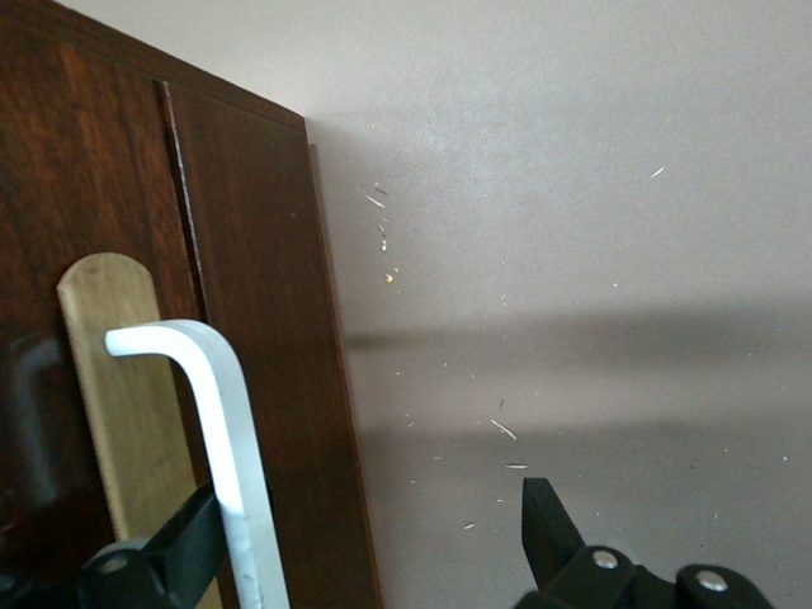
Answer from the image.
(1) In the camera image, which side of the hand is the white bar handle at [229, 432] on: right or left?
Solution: left
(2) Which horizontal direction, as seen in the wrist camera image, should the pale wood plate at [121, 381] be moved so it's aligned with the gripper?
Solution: right
